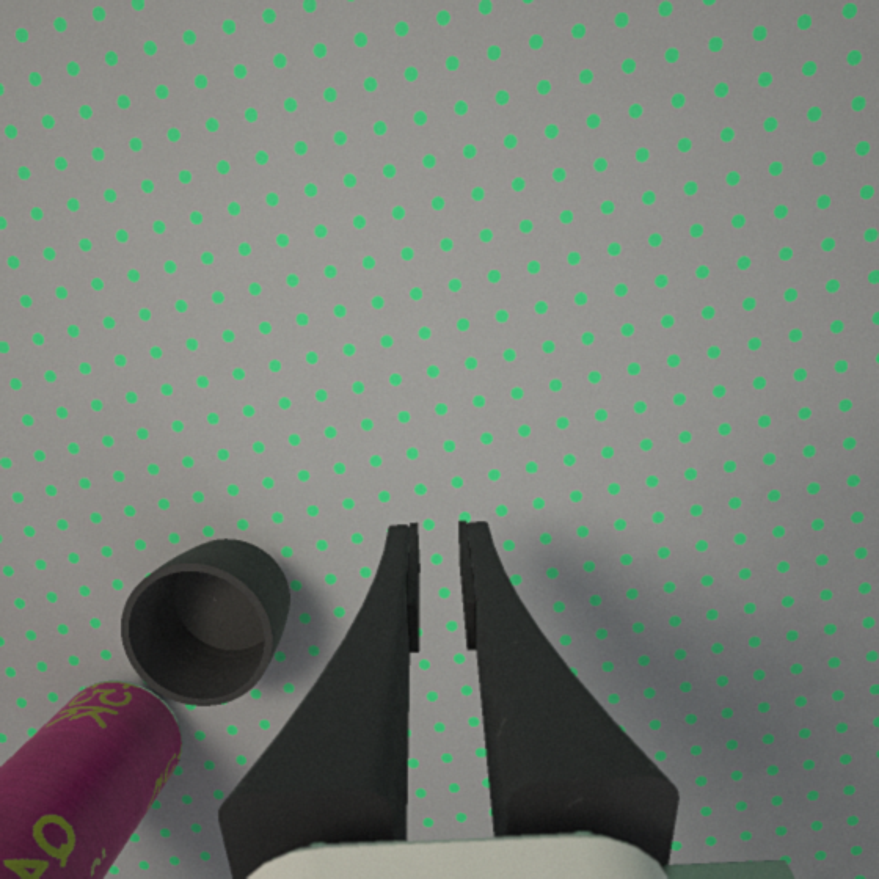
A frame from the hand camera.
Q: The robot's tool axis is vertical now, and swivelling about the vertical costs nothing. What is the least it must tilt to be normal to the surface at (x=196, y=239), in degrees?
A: 0°
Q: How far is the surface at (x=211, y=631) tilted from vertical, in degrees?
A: 90°
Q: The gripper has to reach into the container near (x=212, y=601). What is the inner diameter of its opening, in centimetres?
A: 5.0 cm
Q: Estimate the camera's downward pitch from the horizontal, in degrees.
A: 79°
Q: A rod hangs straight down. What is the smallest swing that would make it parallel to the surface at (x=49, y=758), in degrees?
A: 0°
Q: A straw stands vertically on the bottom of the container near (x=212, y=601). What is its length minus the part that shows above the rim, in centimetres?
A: 3.1 cm
